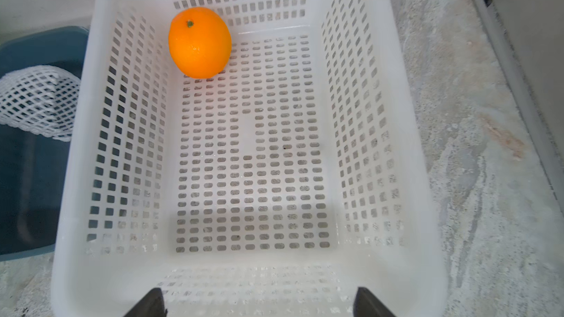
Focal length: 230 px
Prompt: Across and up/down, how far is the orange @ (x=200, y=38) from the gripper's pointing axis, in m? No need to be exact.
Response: 0.07 m to the left and 0.09 m up

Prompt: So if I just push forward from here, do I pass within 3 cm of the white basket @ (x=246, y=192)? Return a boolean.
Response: False

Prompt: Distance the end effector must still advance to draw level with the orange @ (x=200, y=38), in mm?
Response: Around 232 mm

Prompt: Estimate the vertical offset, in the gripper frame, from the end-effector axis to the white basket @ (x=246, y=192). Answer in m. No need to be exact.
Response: 0.06 m down

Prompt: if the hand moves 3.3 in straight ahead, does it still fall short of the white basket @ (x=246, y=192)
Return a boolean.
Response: True

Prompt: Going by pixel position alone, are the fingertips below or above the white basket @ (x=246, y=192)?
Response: Below

